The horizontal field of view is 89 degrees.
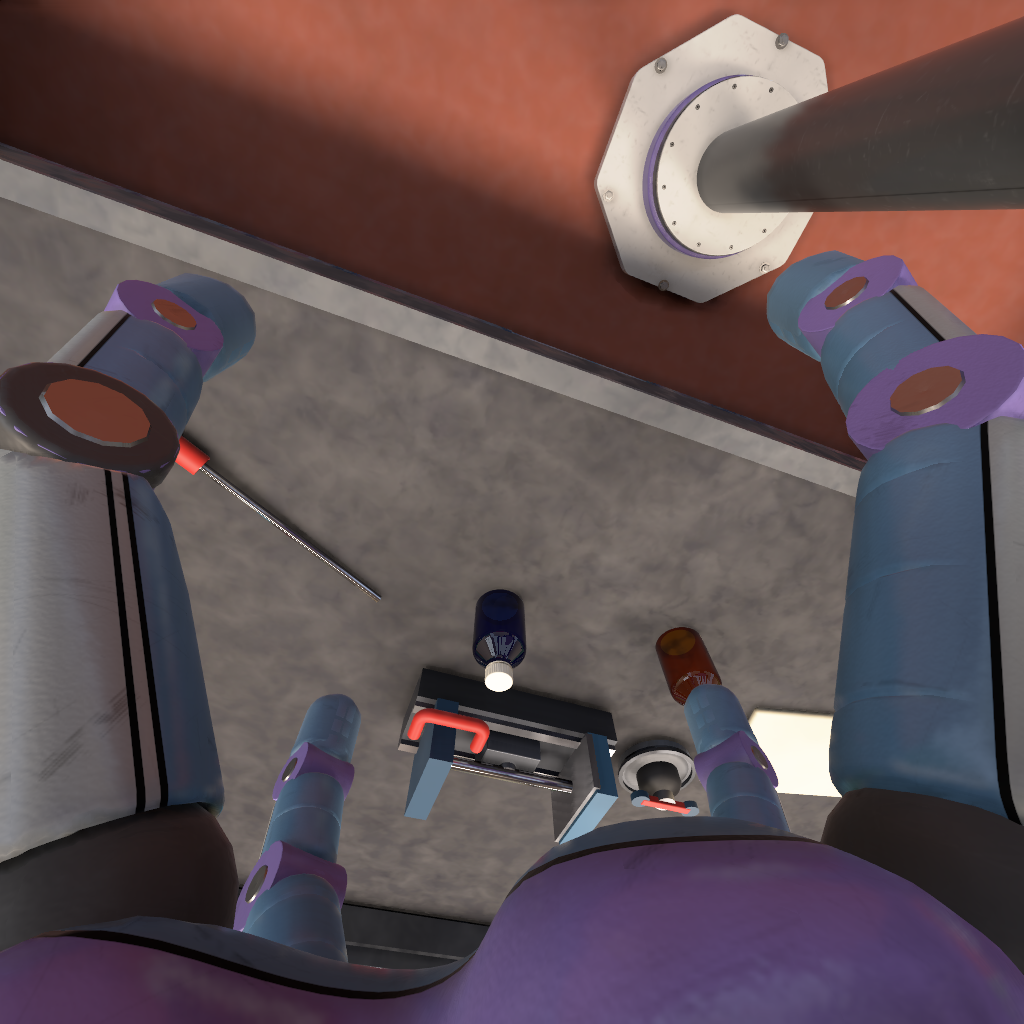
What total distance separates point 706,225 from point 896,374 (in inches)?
49.96

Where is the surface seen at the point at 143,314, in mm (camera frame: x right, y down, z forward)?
(-70, -37, 97)

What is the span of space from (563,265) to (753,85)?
1.629ft

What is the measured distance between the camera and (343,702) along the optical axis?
20.4 cm

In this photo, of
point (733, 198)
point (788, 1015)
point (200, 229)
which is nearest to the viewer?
point (788, 1015)

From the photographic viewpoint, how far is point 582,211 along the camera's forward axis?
1.236 metres

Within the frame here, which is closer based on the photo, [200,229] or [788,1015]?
[788,1015]

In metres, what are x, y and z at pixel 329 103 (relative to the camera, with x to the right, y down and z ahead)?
(-0.400, -0.896, 1.129)

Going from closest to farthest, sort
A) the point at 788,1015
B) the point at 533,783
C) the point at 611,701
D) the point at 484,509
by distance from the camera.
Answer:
1. the point at 788,1015
2. the point at 484,509
3. the point at 533,783
4. the point at 611,701

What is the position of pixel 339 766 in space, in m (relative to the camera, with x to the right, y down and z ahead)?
(-0.061, 0.090, 0.183)

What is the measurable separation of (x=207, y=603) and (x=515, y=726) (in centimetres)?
45.1

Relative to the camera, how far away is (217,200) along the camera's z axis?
121.7 cm

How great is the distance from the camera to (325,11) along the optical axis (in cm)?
105.5

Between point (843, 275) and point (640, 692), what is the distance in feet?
2.485

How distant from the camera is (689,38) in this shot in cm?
108.2

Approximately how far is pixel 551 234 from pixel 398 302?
91.5 centimetres

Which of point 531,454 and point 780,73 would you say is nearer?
point 531,454

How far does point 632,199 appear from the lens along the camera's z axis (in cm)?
118.5

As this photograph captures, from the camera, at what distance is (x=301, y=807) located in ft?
0.524

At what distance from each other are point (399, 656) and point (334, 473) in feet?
0.964

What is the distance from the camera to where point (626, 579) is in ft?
2.213

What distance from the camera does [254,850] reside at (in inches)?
38.95

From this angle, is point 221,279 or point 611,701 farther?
point 611,701
